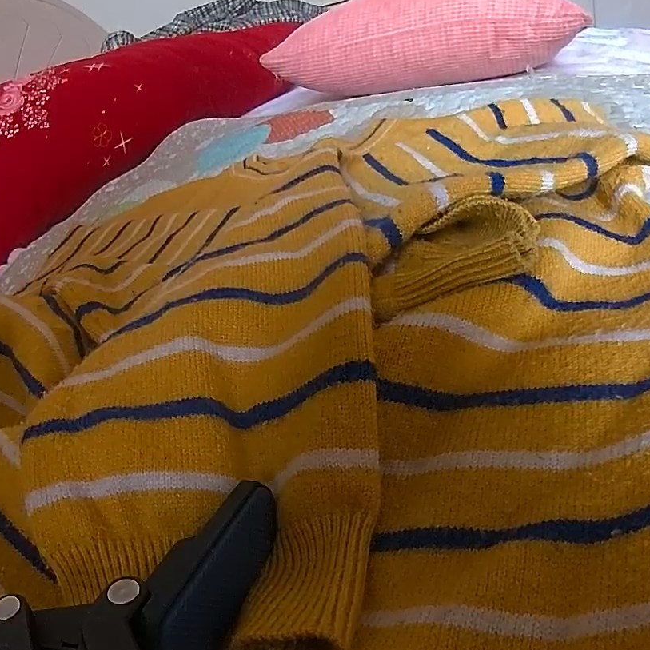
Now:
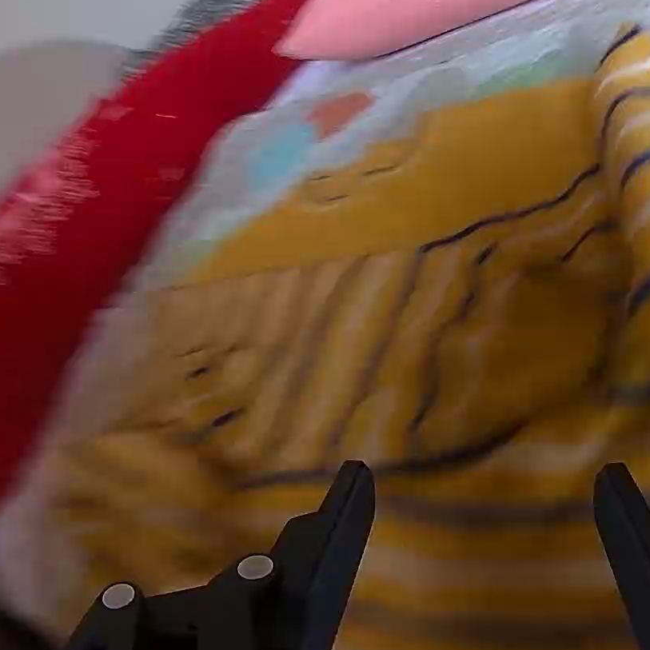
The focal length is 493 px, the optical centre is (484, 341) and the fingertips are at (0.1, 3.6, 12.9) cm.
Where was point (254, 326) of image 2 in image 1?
[165, 245]
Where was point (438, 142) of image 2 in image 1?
[388, 138]
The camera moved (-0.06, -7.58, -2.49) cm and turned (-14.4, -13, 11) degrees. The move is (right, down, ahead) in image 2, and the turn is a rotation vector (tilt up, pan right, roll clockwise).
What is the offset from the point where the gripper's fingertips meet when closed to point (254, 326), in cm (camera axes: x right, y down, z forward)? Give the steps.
Same point in image 1: (165, 245)
Lens distortion: large, but it has little effect on this depth
Corrected for the turn = (165, 245) rotated by (14.4, 13, -11) degrees = (268, 179)
Parallax in y = 179 - 326 = -147 px
Pixels from centre = 179 - 341 = -162 px
Depth = (focal length × move down - pixels from centre × move ahead) / parallax = (493 × (-7.58) - (-162) × (-2.49)) / (-147) = (-3736.94 - 403.38) / (-147) = -4140.32 / (-147) = 28.2 cm
Right of the camera ≈ -14.3 cm
Down from the camera ≈ -0.9 cm
From the fingertips = (right, down, depth) - fingertips = (-14.3, -0.9, 28.2) - (0.1, 3.6, 12.9) = (-14.4, -4.5, 15.3) cm
Would closing now pinch that exact spot? no
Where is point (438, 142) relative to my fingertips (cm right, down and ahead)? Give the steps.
Same point in image 1: (388, 138)
Lens distortion: large, but it has little effect on this depth
Corrected for the turn = (388, 138) rotated by (14.4, 13, -11) degrees = (441, -3)
Parallax in y = -3 - 142 = -145 px
Pixels from centre = -3 - 341 = -344 px
Depth = (focal length × move down - pixels from centre × move ahead) / parallax = (493 × (-7.58) - (-344) × (-2.49)) / (-145) = (-3736.94 - 856.56) / (-145) = -4593.5 / (-145) = 31.7 cm
Right of the camera ≈ -3.2 cm
Down from the camera ≈ -13.6 cm
From the fingertips = (right, down, depth) - fingertips = (-3.2, -13.6, 31.7) - (0.1, 3.6, 12.9) = (-3.3, -17.2, 18.8) cm
Would closing now pinch that exact spot? no
